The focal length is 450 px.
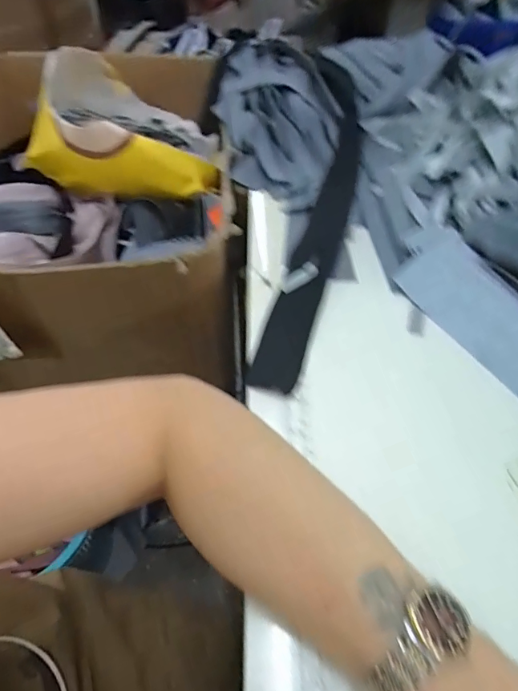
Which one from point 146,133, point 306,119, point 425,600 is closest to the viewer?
point 425,600

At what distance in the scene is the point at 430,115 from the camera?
48.7 centimetres

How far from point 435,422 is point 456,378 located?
0.041 m

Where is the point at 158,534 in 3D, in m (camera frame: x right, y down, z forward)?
(-0.211, 0.395, 0.937)

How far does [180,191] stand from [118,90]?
23.7 centimetres

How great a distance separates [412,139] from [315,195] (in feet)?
0.439

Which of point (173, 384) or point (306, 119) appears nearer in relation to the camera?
point (173, 384)

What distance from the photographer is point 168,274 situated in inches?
15.16

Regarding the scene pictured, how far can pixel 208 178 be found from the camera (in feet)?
1.984

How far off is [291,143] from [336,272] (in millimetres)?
193

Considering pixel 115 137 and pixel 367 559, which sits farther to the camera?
pixel 115 137

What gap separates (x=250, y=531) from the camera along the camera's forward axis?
220 millimetres

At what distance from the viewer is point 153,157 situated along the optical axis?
0.573 meters

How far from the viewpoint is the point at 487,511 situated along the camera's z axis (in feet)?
0.912

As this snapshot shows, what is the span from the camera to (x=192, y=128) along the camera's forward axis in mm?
746

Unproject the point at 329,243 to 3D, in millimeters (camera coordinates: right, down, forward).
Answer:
(65, -95, 415)

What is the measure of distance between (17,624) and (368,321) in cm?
39.4

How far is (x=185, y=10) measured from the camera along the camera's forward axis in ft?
4.873

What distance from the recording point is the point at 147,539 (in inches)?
36.41

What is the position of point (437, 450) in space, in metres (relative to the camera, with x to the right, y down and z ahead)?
(0.121, 0.071, 0.304)

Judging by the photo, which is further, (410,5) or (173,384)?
(410,5)

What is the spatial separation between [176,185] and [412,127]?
0.981 feet

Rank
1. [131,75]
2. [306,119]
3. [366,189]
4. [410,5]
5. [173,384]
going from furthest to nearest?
[410,5] → [131,75] → [306,119] → [366,189] → [173,384]
